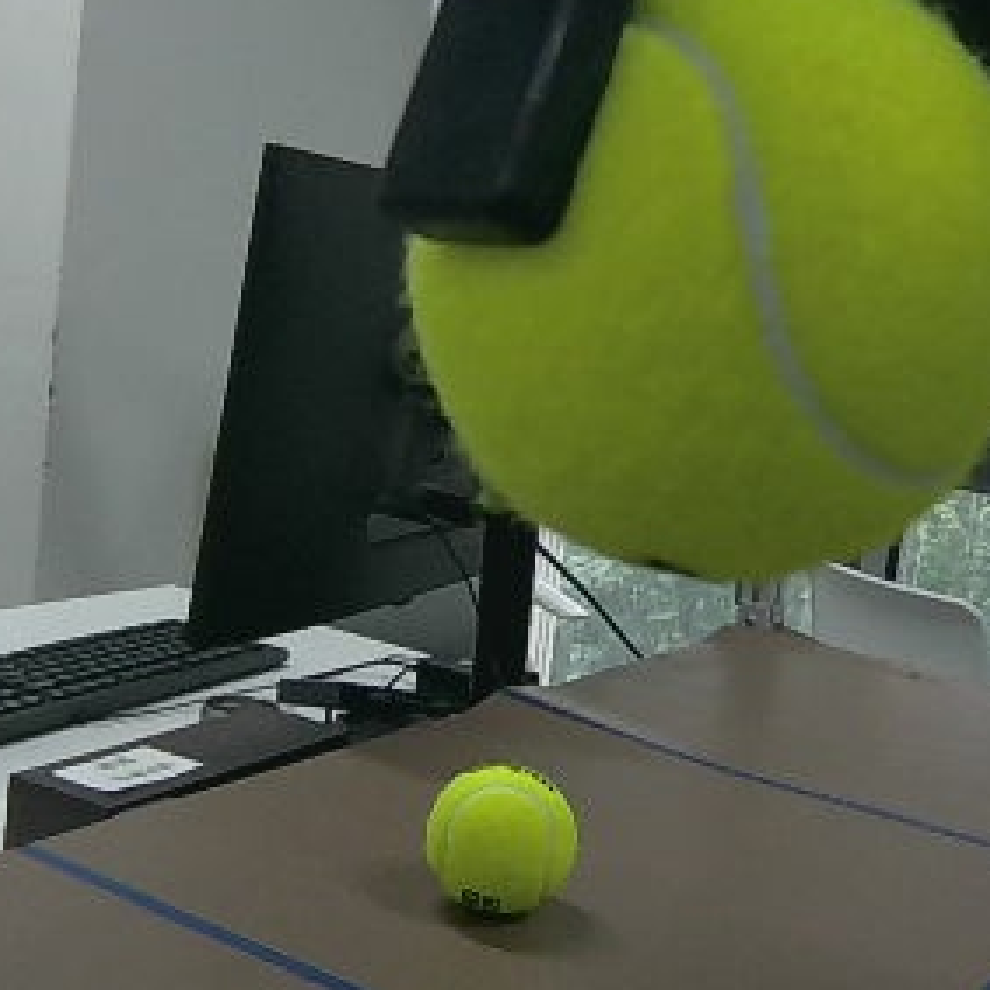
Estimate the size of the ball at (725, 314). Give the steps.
Real span ≈ 6.8 cm
Edges: (544, 523), (960, 45)
Span in the image = √((960 - 544)² + (523 - 45)²) = 634 px
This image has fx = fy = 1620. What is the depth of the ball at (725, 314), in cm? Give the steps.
Depth = focal length · real span / span in the image = 1620 · 6.8 / 634 = 17.4 cm
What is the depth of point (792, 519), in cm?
17.3
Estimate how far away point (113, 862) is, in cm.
73.8
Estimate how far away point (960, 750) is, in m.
1.09
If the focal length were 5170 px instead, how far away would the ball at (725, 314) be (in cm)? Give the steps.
Depth = focal length · real span / span in the image = 5170 · 6.8 / 634 = 55.5 cm
